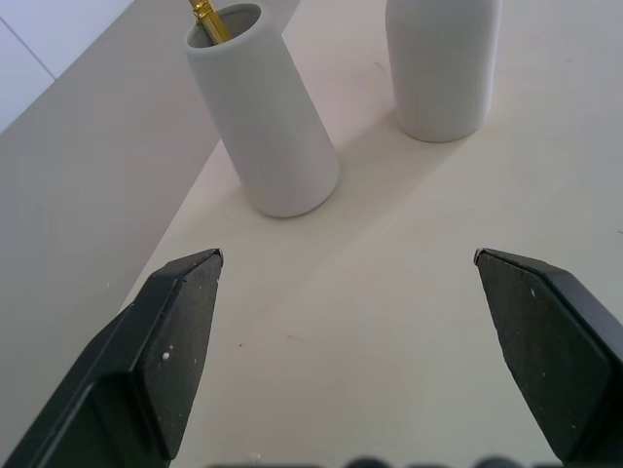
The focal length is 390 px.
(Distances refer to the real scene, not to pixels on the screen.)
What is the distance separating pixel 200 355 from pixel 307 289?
0.520 feet

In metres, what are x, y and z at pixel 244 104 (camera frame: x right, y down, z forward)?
(-0.037, -0.074, 0.215)

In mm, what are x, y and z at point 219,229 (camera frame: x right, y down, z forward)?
(-70, -5, 292)

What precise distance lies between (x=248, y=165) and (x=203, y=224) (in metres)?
0.081

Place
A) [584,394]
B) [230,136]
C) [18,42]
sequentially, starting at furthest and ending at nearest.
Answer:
[18,42], [230,136], [584,394]

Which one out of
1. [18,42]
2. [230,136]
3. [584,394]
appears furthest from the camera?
[18,42]

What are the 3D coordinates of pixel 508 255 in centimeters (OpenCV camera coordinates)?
(4.9, 0.5, 9.6)

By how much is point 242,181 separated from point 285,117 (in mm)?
53

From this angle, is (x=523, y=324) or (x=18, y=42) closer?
(x=523, y=324)

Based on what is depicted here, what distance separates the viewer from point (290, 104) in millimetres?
230

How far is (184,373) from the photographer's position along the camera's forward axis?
74mm

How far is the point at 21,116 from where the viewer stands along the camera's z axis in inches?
20.79

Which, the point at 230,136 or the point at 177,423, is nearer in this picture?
the point at 177,423

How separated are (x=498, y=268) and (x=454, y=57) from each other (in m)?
0.181

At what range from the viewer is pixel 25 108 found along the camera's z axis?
54.2 centimetres

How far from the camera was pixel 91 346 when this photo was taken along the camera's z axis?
0.205 ft

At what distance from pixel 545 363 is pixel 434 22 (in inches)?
8.11

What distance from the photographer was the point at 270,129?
23.2cm

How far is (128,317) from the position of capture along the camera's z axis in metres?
0.066

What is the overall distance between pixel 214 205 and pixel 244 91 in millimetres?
119

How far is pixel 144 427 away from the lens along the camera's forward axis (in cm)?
6.4

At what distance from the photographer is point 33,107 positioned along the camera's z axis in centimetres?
53.4
